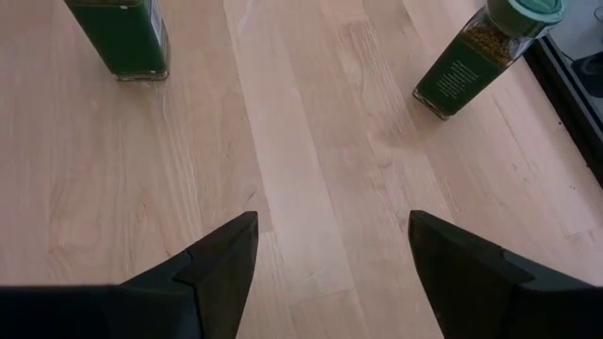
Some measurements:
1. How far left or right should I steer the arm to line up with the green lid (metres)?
Estimate: 0.122 m right.
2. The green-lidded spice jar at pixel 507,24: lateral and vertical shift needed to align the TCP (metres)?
Approximately 0.117 m right and 0.075 m up.
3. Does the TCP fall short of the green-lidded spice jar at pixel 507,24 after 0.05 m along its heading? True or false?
true
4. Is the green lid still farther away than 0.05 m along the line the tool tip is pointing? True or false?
true
